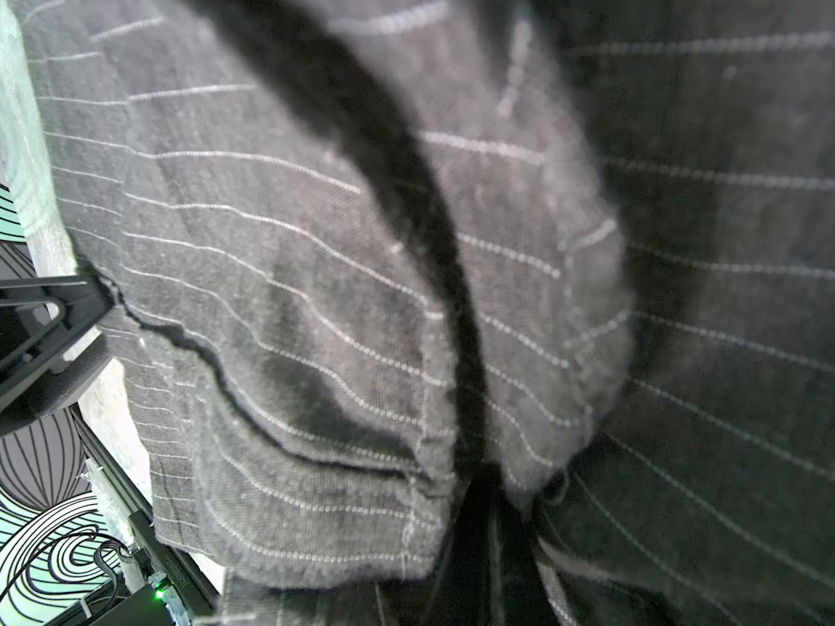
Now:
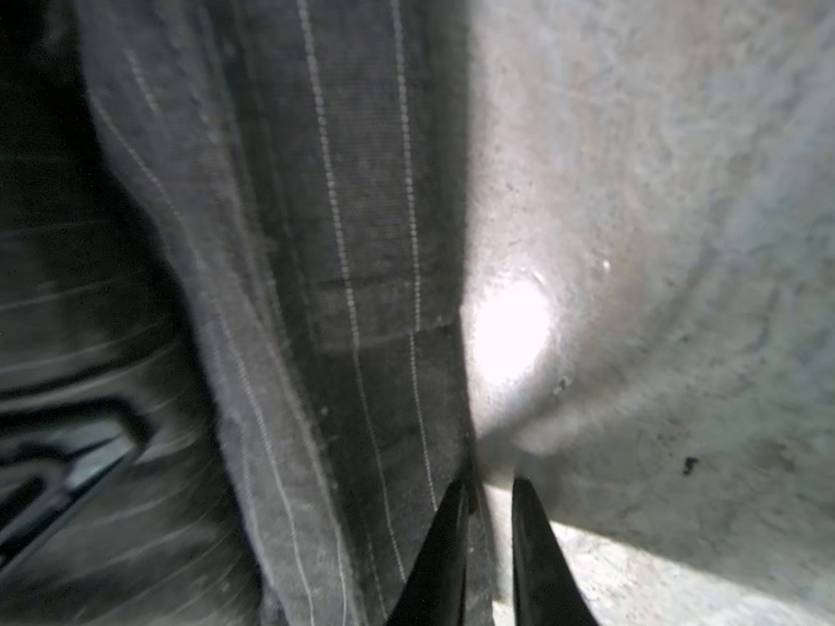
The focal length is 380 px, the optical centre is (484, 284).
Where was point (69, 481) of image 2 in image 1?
moved
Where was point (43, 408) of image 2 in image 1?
moved
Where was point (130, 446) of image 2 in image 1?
moved
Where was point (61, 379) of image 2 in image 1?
moved
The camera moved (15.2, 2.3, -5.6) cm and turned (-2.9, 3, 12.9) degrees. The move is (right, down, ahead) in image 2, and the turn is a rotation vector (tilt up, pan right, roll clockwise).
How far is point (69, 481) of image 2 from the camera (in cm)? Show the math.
Match in image 1: it moved, so can't triangulate
Depth by eye ~ 7.4 cm
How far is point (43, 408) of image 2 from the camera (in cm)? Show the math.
Match in image 1: it moved, so can't triangulate
Depth by eye ~ 7.1 cm
